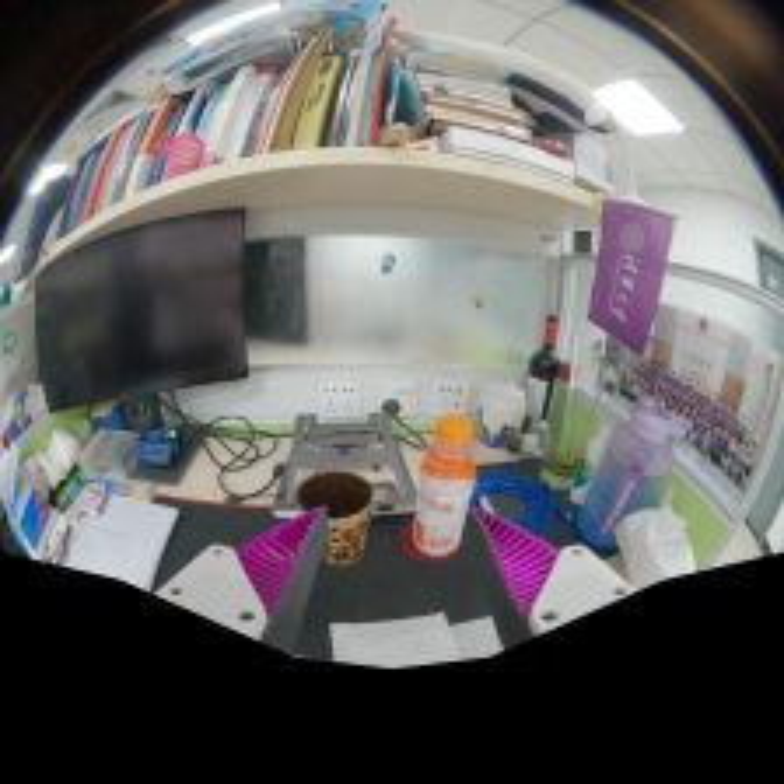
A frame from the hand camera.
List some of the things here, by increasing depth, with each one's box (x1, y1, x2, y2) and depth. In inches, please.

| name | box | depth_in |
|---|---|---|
| white paper sheet | [329, 612, 458, 668] | 9.6 |
| book | [438, 126, 574, 182] | 10.1 |
| orange juice bottle | [413, 416, 476, 556] | 12.3 |
| patterned paper cup | [298, 472, 371, 567] | 14.9 |
| red coaster | [399, 522, 462, 564] | 15.6 |
| blue coiled cable | [469, 476, 570, 532] | 17.8 |
| dark wine bottle | [528, 315, 560, 420] | 22.7 |

